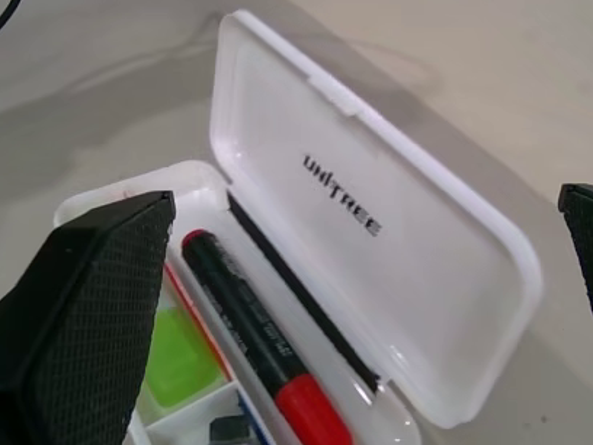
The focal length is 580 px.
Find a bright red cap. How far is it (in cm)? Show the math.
Location: (313, 418)
Edges: (298, 435), (336, 410)
Apparent size = sqrt((336 - 298)**2 + (435 - 410)**2) = 45 px
Real size ~ 1.7 cm
Distance from the camera = focal length * real size / apparent size = 580 * 1.7 / 45 = 21.9 cm
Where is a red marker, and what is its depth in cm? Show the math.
Location: (297, 393)
Edges: (249, 361), (284, 338)
Apparent size = sqrt((284 - 249)**2 + (361 - 338)**2) = 42 px
Real size ~ 1.8 cm
Distance from the camera = focal length * real size / apparent size = 580 * 1.8 / 42 = 24.9 cm
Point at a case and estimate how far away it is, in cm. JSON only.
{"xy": [423, 275], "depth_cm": 22.6}
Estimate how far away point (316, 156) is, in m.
0.265
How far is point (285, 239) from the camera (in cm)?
30.3
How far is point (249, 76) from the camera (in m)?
0.297
